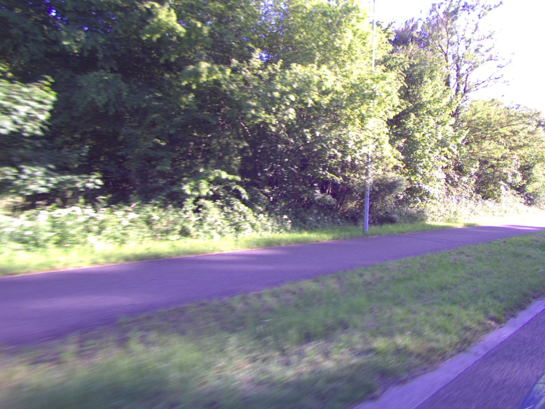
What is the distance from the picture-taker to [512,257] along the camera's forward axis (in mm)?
8785

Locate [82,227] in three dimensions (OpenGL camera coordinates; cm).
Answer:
(-432, -50, -792)

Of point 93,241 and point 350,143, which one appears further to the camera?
point 350,143

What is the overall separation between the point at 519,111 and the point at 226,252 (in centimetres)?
2596

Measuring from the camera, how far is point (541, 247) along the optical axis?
1103cm

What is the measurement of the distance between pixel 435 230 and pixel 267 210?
24.8 ft

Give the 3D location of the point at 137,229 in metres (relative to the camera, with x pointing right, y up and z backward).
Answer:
(-3.36, -0.60, -8.64)

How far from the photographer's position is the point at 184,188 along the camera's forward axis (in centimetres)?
876

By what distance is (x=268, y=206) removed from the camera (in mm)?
12546

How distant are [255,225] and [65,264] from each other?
531 centimetres

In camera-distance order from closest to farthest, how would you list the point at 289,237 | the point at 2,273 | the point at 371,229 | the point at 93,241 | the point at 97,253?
the point at 2,273
the point at 97,253
the point at 93,241
the point at 289,237
the point at 371,229

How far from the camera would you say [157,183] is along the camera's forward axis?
32.8 feet

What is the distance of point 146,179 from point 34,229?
3.19m

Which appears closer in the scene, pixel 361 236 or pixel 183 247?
pixel 183 247

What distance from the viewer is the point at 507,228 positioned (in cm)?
1690

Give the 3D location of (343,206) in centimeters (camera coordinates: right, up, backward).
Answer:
(331, -8, -1591)

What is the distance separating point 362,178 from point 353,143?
1.89m

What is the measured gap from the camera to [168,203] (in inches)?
399

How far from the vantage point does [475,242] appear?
11.1 metres

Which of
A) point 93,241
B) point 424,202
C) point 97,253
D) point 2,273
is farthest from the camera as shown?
point 424,202

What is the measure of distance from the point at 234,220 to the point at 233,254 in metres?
2.47

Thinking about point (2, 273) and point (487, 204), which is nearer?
point (2, 273)

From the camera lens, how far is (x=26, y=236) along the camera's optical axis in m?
6.97
